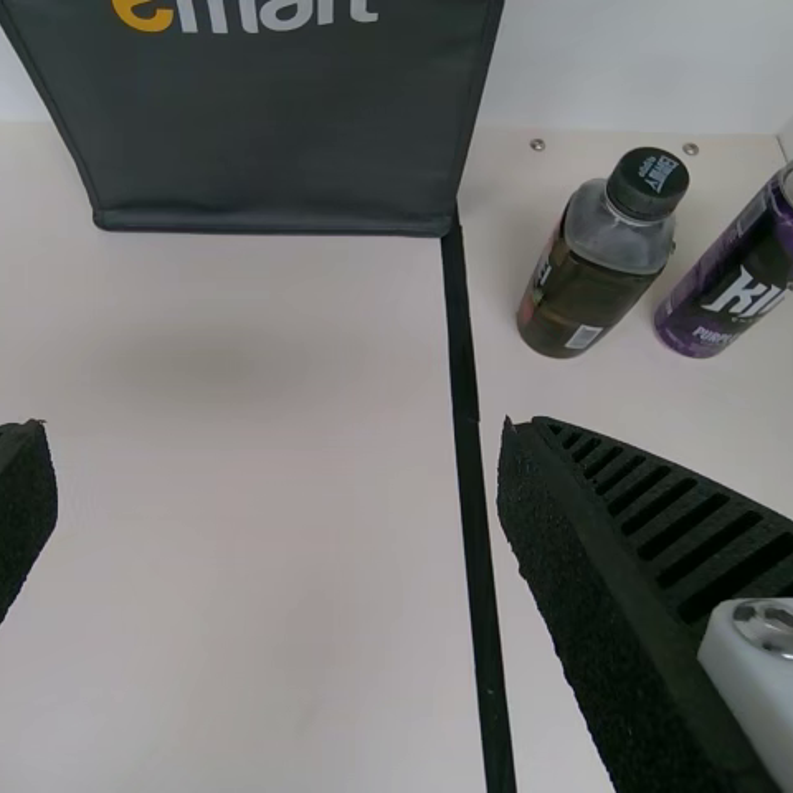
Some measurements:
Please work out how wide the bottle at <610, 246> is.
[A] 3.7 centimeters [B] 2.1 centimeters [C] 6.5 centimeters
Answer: [C]
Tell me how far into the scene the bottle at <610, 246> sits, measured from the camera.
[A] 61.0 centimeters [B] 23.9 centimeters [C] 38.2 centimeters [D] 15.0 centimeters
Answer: [C]
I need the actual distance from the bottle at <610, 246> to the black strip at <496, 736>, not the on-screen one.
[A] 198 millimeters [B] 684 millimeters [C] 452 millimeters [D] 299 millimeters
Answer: [D]
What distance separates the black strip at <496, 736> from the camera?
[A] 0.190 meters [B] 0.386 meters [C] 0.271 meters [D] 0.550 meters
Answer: [B]
